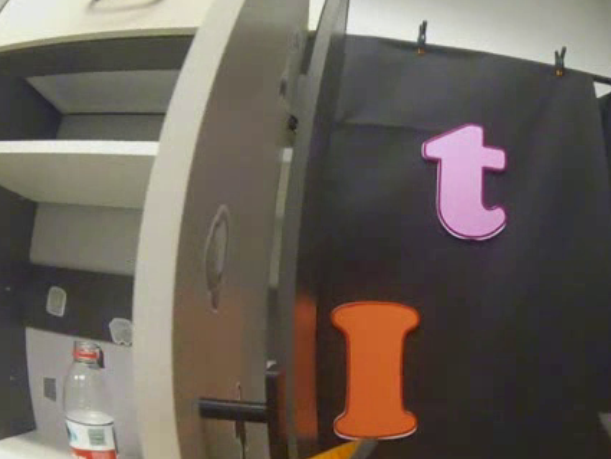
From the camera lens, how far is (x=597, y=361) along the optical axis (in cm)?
79.9

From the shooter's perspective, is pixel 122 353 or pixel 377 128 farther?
pixel 377 128

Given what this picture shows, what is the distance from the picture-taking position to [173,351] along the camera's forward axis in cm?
16.0

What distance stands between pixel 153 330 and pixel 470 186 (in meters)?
0.858

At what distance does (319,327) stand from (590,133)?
811 millimetres

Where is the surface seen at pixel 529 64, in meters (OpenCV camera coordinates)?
(0.544, -0.497, 1.008)

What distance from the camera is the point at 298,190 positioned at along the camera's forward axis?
0.402 m

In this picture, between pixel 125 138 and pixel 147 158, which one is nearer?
pixel 147 158

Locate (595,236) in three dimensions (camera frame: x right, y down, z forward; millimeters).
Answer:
(631, 17, 859)

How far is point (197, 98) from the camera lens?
0.596 feet

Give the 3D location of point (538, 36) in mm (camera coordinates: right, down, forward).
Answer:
(908, -947, 1593)

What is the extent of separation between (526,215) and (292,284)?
696 mm

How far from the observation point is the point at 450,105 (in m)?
0.968

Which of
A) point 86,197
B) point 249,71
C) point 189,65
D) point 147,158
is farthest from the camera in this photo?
point 86,197

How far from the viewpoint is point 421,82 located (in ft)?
3.248

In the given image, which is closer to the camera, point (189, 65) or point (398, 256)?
point (189, 65)

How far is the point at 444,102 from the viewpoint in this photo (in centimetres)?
97.1

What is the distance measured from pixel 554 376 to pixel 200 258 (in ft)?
2.905

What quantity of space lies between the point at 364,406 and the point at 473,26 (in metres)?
1.620

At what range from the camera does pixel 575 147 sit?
0.918 metres

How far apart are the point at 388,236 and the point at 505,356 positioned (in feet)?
1.196

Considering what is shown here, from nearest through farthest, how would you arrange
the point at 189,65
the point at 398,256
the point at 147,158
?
the point at 189,65, the point at 147,158, the point at 398,256

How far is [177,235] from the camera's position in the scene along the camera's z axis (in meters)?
0.168
